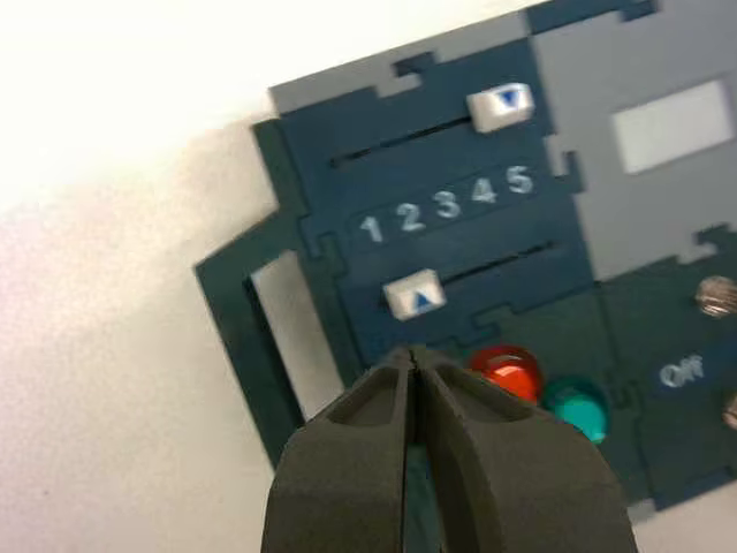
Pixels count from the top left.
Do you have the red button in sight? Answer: Yes
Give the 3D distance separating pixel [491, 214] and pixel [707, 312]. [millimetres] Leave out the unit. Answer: 103
